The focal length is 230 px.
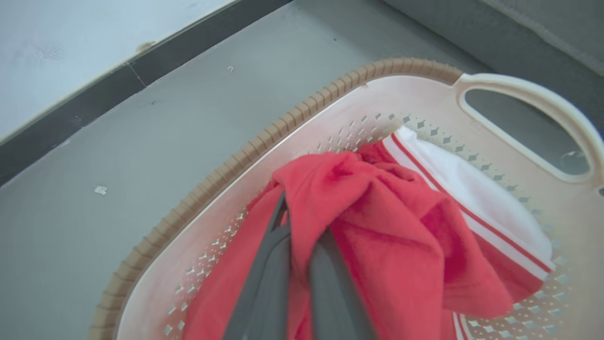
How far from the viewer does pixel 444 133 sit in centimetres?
18.8

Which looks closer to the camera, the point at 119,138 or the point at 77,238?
the point at 77,238

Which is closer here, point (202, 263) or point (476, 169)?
point (202, 263)

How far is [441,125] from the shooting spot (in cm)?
18.6

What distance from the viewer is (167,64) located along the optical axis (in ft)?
1.117

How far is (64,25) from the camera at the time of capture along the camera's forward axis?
0.229m

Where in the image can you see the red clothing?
(378, 227)

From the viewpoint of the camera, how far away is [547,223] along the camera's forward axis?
16.0cm

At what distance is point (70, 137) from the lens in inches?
11.99

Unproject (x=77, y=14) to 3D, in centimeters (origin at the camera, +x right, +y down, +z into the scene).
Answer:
(-24.2, -16.1, 23.1)

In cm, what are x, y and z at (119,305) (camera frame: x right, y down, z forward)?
(-8.9, 6.9, 10.7)

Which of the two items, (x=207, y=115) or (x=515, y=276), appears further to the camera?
(x=207, y=115)

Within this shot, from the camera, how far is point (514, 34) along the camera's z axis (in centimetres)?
25.7

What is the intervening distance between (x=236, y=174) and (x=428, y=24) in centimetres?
38.2

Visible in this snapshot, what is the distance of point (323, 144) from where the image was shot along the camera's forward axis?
7.32 inches

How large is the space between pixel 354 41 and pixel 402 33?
0.302ft

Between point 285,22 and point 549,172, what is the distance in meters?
0.417

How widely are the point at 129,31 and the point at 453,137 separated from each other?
1.252ft
